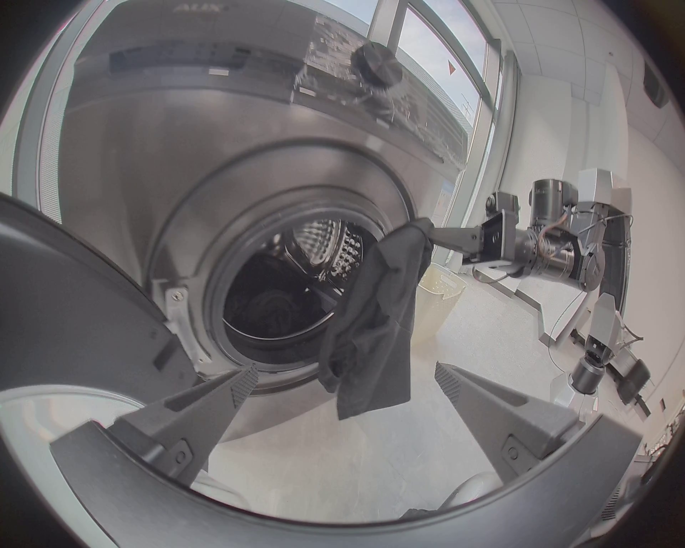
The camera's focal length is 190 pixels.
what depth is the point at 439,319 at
871 millimeters.
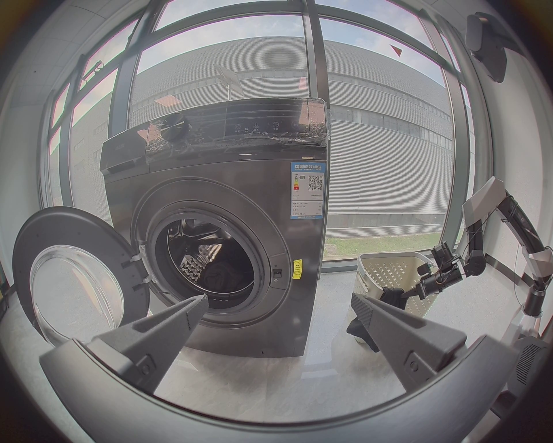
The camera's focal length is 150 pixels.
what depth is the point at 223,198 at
291 millimeters.
